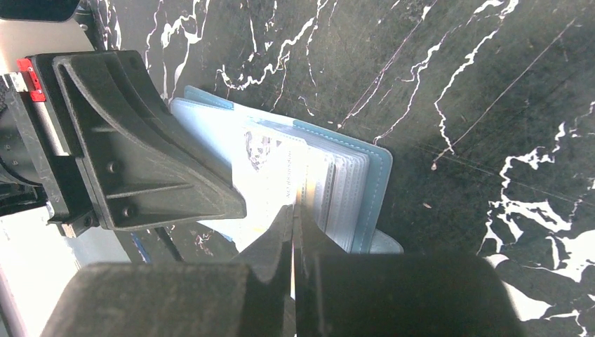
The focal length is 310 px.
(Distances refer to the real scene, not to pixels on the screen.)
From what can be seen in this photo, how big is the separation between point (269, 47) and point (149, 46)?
13.9 centimetres

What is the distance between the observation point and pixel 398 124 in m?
0.13

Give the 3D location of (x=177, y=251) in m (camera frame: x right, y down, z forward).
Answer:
(-0.131, 0.086, 0.328)

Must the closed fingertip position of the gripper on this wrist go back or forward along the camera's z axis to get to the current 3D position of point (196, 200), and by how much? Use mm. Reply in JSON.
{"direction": "forward", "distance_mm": 34}

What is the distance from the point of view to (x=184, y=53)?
0.22m

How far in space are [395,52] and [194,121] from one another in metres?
0.13

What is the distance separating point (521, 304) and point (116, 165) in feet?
0.68

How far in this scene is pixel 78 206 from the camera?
17.3cm

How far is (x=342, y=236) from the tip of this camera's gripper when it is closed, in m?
0.03

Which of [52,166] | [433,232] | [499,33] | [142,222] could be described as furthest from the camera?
[142,222]

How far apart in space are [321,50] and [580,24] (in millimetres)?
92

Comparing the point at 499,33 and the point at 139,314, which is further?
the point at 499,33

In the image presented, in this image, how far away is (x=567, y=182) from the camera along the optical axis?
98 millimetres

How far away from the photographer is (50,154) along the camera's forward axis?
158mm

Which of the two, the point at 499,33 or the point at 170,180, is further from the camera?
the point at 170,180

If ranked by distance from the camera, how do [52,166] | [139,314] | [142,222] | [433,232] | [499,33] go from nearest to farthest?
[139,314] < [499,33] < [433,232] < [52,166] < [142,222]

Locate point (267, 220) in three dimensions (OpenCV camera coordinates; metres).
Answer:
(-0.017, 0.028, 0.175)

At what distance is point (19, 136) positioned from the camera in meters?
0.17

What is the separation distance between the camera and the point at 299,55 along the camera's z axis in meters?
0.15

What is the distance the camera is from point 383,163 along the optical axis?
138mm

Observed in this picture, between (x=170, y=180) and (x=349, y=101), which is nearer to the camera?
(x=349, y=101)

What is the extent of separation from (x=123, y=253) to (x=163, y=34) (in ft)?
1.15

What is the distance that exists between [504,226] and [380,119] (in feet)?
0.21

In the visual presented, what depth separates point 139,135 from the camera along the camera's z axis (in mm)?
164

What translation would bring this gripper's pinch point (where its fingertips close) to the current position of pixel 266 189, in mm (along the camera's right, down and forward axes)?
(-16, -9, 19)

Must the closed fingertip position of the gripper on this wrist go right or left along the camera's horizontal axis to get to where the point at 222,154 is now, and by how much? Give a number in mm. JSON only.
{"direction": "left", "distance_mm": 44}

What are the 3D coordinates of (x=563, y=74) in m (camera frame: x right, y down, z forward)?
(0.081, -0.030, 0.092)
